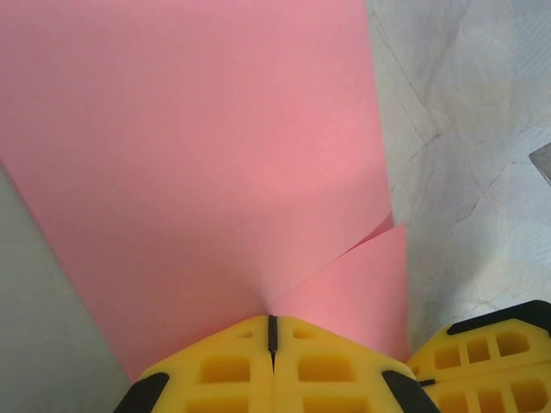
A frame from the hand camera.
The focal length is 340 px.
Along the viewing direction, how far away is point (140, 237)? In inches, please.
2.8
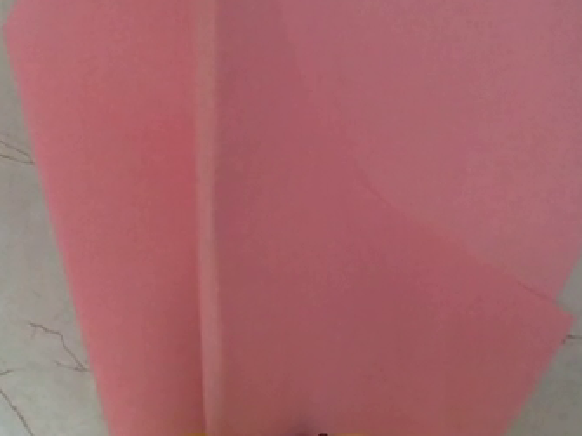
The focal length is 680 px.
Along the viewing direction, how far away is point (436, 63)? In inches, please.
4.1
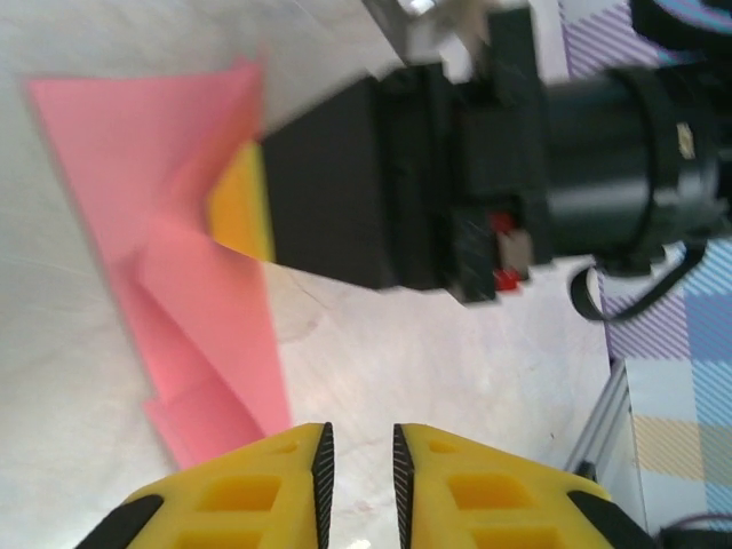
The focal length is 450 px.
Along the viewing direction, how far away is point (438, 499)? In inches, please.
2.4
